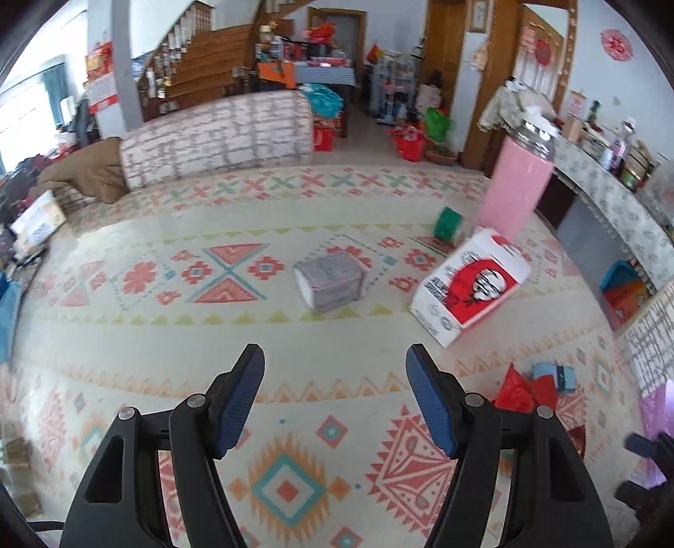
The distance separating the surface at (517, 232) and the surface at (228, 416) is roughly 37.0 cm.
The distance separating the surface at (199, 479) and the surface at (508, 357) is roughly 26.0 cm.
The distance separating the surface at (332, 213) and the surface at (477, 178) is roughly 34.1 cm.
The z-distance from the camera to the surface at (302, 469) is 14.6 cm.
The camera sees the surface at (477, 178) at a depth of 44.8 cm.
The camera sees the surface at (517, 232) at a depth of 28.5 cm.
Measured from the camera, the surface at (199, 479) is 4.1 cm away.
